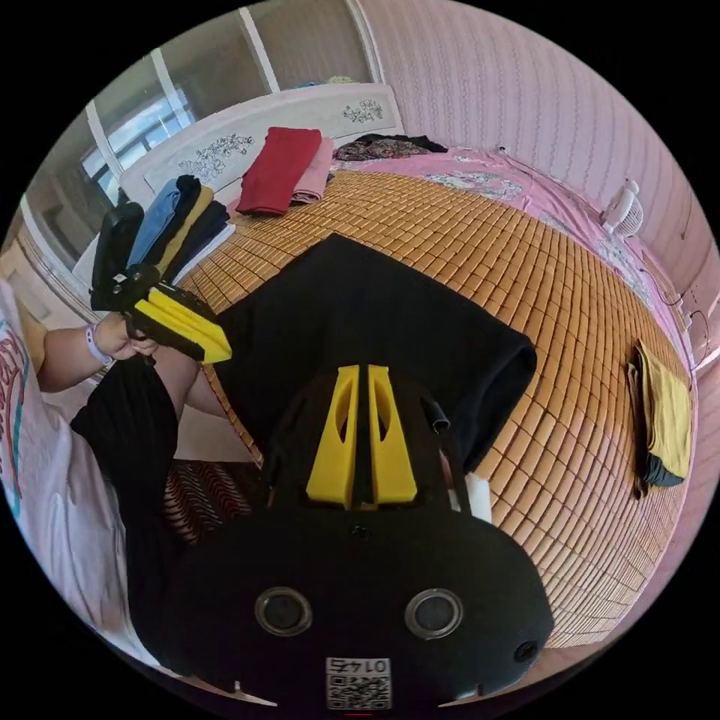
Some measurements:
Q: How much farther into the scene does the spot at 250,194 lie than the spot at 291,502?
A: ~38.6 cm
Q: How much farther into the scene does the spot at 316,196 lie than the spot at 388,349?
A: ~22.4 cm
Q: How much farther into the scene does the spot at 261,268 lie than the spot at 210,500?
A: ~10.5 cm
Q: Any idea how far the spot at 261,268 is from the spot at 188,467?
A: ~43.4 cm
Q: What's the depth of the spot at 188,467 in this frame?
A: ~30.6 cm
